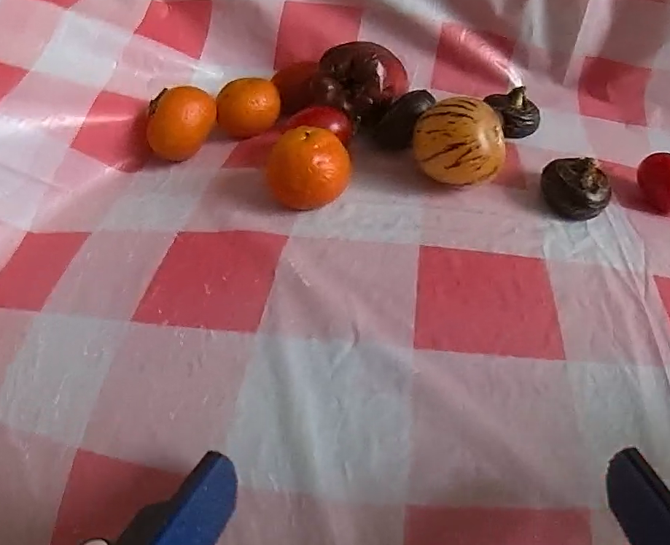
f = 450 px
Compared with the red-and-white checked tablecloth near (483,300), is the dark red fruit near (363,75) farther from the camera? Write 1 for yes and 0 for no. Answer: 1
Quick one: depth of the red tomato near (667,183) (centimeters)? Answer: The camera is 19.6 centimeters from the red tomato near (667,183).
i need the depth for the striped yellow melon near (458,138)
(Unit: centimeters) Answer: 19.2 centimeters, roughly.
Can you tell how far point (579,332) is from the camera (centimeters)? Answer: Its depth is about 15.1 centimeters.
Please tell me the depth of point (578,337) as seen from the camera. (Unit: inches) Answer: Looks like 5.9 inches.
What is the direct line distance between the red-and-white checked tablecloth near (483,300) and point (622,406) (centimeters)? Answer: Around 6.7 centimeters, point to point.
